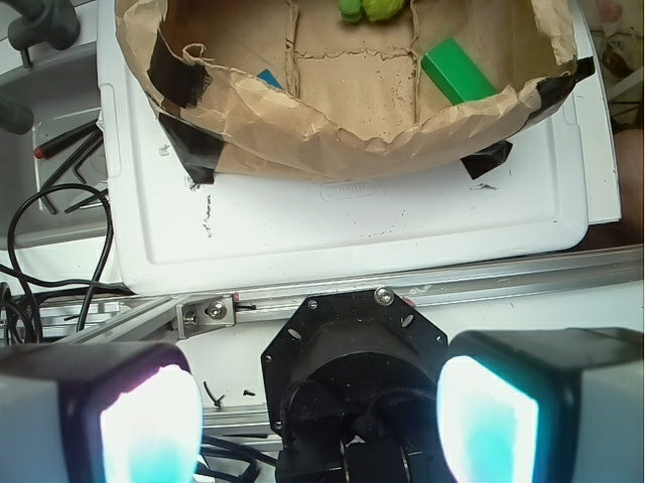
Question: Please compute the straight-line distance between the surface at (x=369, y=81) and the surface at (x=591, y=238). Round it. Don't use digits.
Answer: twenty-three centimetres

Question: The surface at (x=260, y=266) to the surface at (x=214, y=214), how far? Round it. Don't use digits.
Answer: six centimetres

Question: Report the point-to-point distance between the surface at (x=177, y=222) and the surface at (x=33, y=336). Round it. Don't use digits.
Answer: eighteen centimetres

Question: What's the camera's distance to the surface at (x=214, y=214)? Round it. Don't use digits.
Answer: twenty-eight centimetres

